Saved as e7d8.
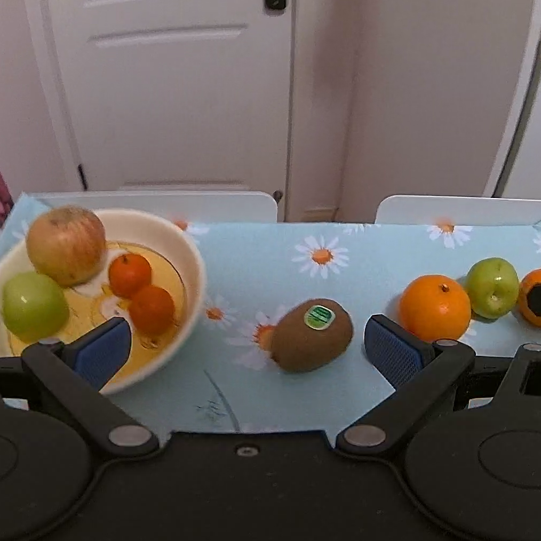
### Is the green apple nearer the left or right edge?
Right.

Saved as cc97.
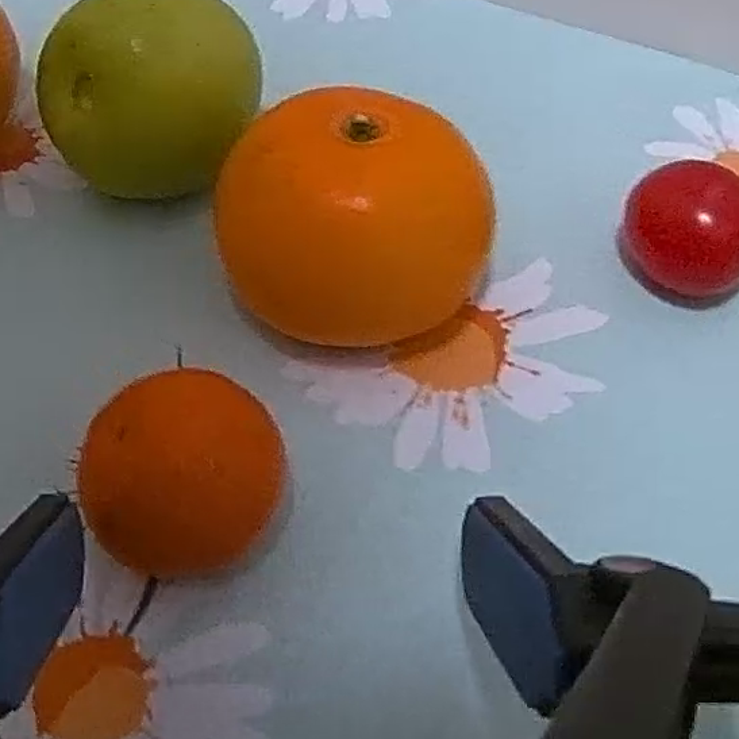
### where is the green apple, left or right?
Left.

